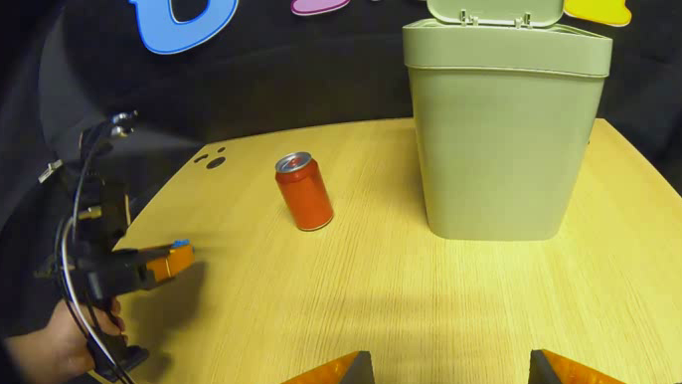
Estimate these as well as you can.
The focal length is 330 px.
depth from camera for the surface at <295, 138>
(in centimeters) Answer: 77.5 cm
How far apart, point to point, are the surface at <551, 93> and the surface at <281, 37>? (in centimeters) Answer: 54.5 cm
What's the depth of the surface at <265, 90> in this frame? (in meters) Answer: 0.715 m
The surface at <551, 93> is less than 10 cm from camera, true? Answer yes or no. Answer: No
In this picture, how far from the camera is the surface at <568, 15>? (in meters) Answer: 0.405 m
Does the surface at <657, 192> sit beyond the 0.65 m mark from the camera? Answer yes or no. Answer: No
